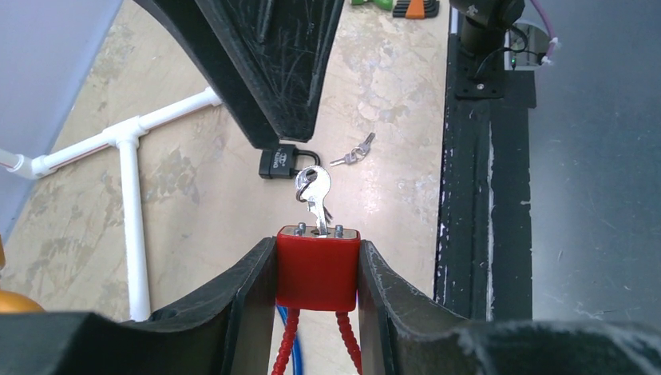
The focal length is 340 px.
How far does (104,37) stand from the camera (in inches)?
29.19

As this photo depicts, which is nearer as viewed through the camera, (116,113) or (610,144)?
(610,144)

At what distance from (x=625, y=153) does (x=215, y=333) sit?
0.555 metres

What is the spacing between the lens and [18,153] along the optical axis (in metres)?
0.623

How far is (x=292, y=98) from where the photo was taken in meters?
0.120

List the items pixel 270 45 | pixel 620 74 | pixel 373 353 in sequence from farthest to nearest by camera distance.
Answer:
pixel 620 74, pixel 270 45, pixel 373 353

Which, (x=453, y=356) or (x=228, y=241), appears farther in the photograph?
(x=228, y=241)

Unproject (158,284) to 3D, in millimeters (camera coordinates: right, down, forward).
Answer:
(-253, 142, 505)

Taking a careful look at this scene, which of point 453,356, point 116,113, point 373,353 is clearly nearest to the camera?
point 453,356

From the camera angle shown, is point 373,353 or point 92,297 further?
point 92,297

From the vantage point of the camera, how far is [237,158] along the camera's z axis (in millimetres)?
558

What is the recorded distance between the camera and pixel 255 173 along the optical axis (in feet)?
1.773

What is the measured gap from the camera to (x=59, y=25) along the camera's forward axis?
0.671 metres

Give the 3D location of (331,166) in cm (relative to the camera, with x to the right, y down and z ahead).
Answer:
(0.2, -3.1, 51.9)

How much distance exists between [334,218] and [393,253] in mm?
96

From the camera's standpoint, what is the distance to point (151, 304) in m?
0.496

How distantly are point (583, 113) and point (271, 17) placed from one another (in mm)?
513

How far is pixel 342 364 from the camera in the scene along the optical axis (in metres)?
0.418

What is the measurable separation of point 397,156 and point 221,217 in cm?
28.0

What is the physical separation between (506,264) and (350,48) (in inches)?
16.61

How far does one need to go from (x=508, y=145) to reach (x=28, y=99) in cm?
82.1

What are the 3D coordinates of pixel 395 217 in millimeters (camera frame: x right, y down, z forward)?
(90, 41, 473)

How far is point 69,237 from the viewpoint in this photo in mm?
567
